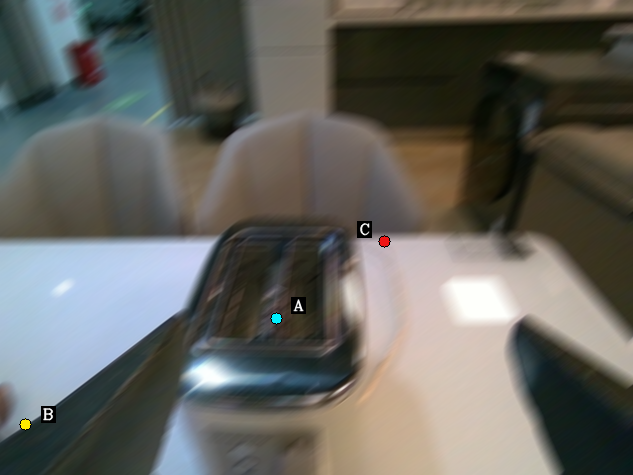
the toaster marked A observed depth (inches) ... 13.2
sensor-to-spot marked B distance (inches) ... 18.0
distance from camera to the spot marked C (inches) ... 30.7
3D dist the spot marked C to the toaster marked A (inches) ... 18.9
